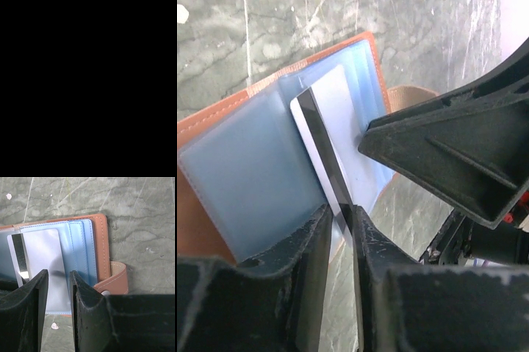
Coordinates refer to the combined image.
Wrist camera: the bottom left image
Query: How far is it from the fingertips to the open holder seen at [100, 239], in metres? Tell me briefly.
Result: Estimated at 0.047 m.
